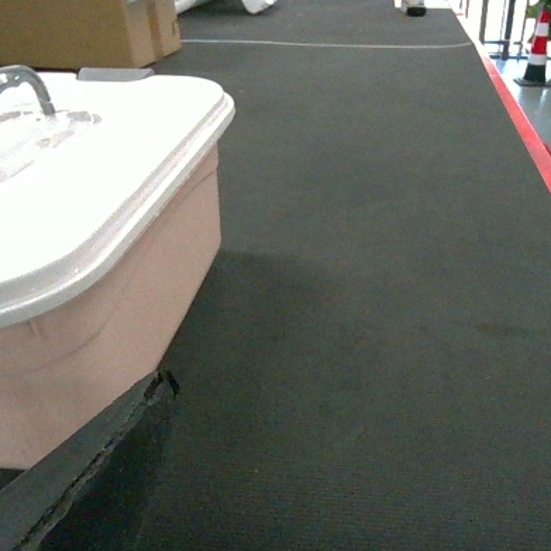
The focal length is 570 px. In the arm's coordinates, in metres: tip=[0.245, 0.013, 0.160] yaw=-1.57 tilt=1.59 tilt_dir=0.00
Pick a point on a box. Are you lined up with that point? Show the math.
Box: at (40, 331)
Going straight down, the gripper lands: below the image
Offset right in the image ~ -0.154 m
Offset up in the image ~ 0.134 m
Image right, in the arm's axes = (cos(yaw), sin(yaw)) = (cos(-1.57), sin(-1.57)) = (0.001, -1.000)
Image up, in the arm's axes = (-sin(yaw), cos(yaw)) = (1.000, 0.001)
Move = offset right * image right + offset up * image up = -0.154 * (0.001, -1.000) + 0.134 * (1.000, 0.001) = (0.134, 0.154) m
New position = tip + move = (0.245, 0.013) + (0.134, 0.154) = (0.379, 0.167) m
Length of the move = sqrt(0.134**2 + 0.154**2) = 0.204 m
Lined up (within 0.02 m)? 0.204 >= 0.02, so no
